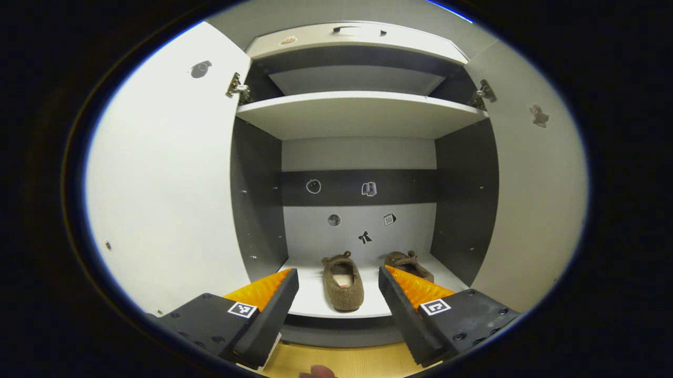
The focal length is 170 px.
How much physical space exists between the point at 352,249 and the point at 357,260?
0.164 feet

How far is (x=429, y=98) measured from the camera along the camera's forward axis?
0.726ft

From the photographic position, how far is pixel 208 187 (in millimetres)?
180

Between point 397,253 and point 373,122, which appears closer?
point 373,122

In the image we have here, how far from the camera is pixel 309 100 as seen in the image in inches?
9.35

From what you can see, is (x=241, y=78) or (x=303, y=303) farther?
(x=303, y=303)

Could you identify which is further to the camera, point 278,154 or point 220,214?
point 278,154

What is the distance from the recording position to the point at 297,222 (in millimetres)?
516

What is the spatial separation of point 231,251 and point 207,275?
0.069 m

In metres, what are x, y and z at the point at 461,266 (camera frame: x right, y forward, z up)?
(0.319, 0.296, -0.215)

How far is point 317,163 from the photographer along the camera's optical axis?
497mm

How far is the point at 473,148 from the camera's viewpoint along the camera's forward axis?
0.277m

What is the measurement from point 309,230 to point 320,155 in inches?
10.55

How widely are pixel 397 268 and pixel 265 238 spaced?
32.7cm

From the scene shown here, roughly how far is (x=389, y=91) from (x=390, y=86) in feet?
0.101

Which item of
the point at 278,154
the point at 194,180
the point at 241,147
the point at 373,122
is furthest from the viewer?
the point at 278,154

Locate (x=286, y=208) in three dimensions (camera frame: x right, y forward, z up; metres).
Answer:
(-0.158, 0.514, -0.057)

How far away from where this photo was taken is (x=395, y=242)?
19.79 inches

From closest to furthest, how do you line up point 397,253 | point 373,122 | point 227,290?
point 227,290 → point 373,122 → point 397,253

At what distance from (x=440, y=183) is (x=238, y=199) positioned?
537 mm

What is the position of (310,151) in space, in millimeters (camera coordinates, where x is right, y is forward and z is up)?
(-78, 495, 140)

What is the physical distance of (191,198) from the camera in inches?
5.74

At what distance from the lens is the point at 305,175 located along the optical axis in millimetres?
502
